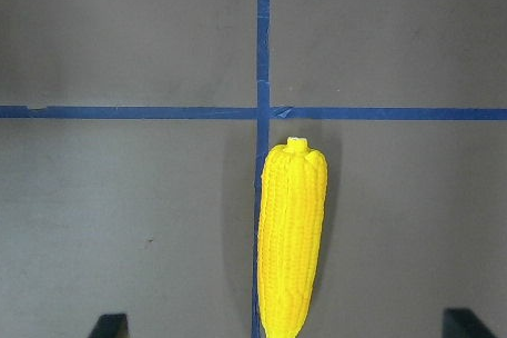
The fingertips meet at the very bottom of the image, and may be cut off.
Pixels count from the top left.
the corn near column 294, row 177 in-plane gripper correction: Right 2 centimeters, up 0 centimeters
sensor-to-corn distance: 38 centimeters
